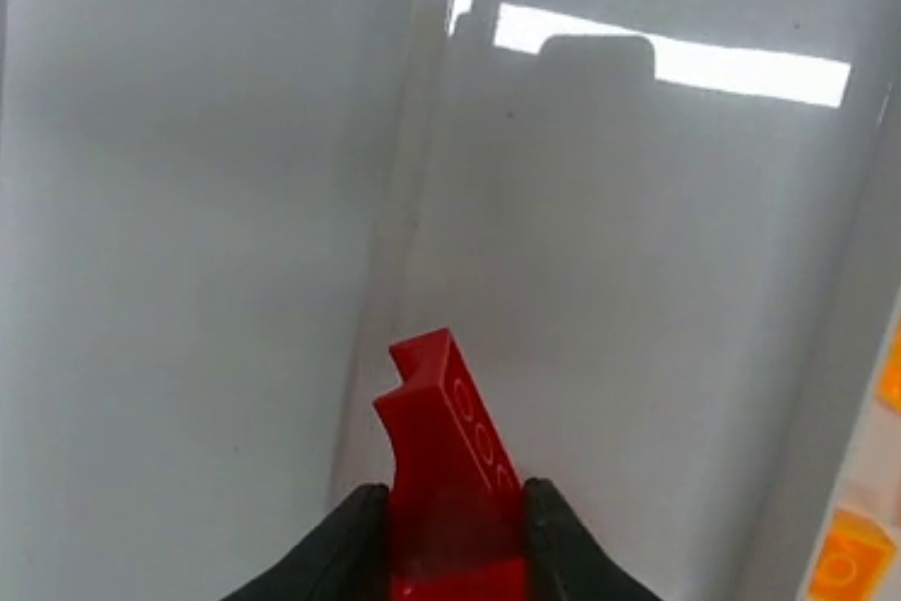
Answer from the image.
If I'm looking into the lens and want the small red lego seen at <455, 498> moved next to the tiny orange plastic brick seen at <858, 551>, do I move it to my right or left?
Left.
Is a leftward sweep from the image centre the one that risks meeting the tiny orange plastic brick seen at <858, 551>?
No.
